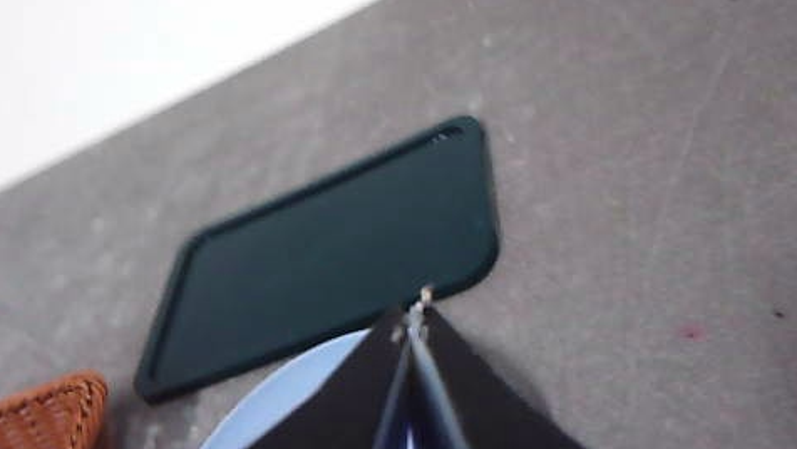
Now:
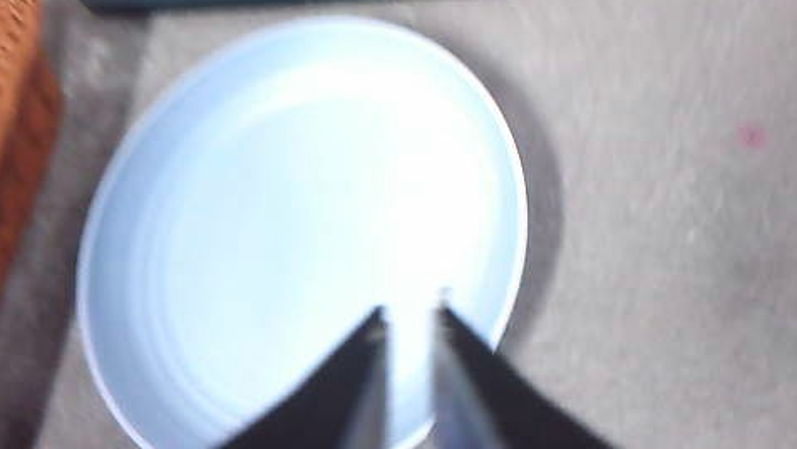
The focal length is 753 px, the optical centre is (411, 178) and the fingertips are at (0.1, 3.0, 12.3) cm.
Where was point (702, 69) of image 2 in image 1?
[636, 297]
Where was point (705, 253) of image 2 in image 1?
[685, 435]
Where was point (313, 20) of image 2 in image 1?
[324, 339]
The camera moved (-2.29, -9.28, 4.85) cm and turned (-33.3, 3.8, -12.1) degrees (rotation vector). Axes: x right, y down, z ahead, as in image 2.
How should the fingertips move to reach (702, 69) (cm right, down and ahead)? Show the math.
Same point in image 1: (636, 297)
Lens distortion: small
Corrected for the turn = (636, 297) rotated by (33.3, -3.8, 12.1) degrees = (612, -113)
Shift in y = -113 - 69 = -182 px
Pixels from centre = -113 - 178 = -291 px
Depth = (focal length · move down - pixels from centre · move ahead) / shift = (753 · (-9.28) - (-291) · 4.85) / (-182) = (-6987.84 - (-1411.35)) / (-182) = -5576.49 / (-182) = 30.6 cm
Right of the camera = (x - centre x) · depth / focal length = (702 - 411) · 30.6 / 753 = 11.8 cm
Down from the camera = (y - centre y) · depth / focal length = (69 - 178) · 30.6 / 753 = -4.4 cm
From the fingertips = (right, down, depth) - fingertips = (11.8, -4.4, 30.6) - (0.1, 3.0, 12.3) = (11.7, -7.4, 18.3) cm
Between the fingers? no
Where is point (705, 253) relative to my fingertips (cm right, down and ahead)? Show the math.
Same point in image 1: (685, 435)
Lens distortion: small
Corrected for the turn = (685, 435) rotated by (33.3, -3.8, 12.1) degrees = (609, 31)
Shift in y = 31 - 253 = -222 px
Pixels from centre = 31 - 178 = -147 px
Depth = (focal length · move down - pixels from centre · move ahead) / shift = (753 · (-9.28) - (-147) · 4.85) / (-222) = (-6987.84 - (-712.95)) / (-222) = -6274.89 / (-222) = 28.3 cm
Right of the camera = (x - centre x) · depth / focal length = (705 - 411) · 28.3 / 753 = 11.0 cm
Down from the camera = (y - centre y) · depth / focal length = (253 - 178) · 28.3 / 753 = 2.8 cm
From the fingertips = (right, down, depth) - fingertips = (11.0, 2.8, 28.3) - (0.1, 3.0, 12.3) = (10.9, -0.2, 16.0) cm
Between the fingers? no
